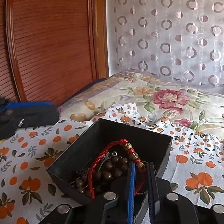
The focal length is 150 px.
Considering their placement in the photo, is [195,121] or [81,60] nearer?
[195,121]

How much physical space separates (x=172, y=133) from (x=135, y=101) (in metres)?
0.387

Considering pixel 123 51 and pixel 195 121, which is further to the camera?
pixel 123 51

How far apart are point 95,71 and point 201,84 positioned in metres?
1.331

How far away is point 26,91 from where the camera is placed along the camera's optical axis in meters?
0.829

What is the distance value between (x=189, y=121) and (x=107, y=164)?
691mm

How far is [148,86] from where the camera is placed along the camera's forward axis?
1.192 metres

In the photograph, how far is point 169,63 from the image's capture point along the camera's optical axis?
1.814m

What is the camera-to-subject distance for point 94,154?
9.74 inches

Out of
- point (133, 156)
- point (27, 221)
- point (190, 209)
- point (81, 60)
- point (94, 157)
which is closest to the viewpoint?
point (190, 209)

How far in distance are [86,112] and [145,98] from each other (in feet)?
1.404

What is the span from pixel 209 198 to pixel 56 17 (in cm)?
117.8

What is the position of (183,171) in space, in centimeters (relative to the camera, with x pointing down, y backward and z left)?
(9.2, -20.0, -10.8)

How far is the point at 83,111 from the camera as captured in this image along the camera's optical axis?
2.783 ft

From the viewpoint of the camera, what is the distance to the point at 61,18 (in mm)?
885

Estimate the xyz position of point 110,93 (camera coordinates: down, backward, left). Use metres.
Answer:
(-0.131, -1.064, 0.014)

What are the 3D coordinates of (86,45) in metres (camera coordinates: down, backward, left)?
(-0.558, -1.169, 0.235)

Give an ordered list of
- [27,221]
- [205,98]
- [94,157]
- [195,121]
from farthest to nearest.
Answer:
[205,98] → [195,121] → [94,157] → [27,221]

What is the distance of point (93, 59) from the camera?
1.279 meters

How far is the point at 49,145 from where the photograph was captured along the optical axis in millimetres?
302

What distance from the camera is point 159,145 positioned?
20.2 centimetres

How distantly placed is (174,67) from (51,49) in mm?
1522

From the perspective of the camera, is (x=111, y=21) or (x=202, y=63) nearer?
(x=202, y=63)
